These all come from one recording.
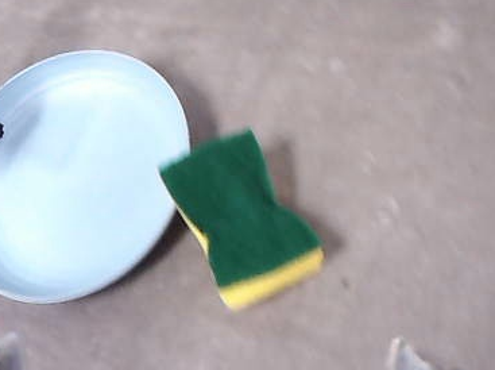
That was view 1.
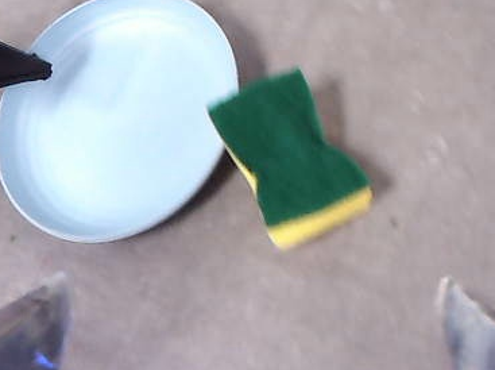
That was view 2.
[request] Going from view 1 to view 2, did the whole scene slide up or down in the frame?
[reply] Up.
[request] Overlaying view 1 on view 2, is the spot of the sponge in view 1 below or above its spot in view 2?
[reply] Below.
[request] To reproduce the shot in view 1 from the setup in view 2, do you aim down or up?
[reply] Up.
